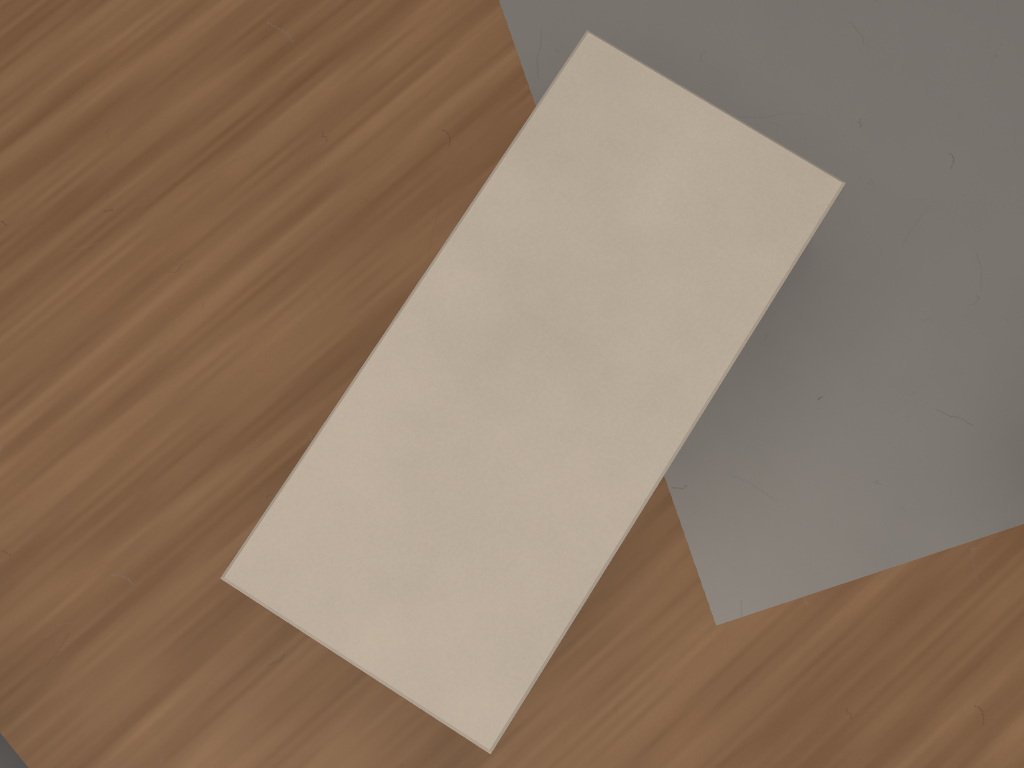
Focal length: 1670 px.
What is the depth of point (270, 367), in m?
0.49
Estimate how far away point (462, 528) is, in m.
0.42
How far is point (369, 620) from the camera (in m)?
0.42
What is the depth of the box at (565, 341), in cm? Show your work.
Actual size ≈ 17.6 cm
Edge pixels: (355, 665), (718, 107)
Apparent size = √((718 − 355)² + (665 − 107)²) = 666 px
Depth = focal length × actual size / apparent size = 1670 × 17.6 / 666 = 44.1 cm
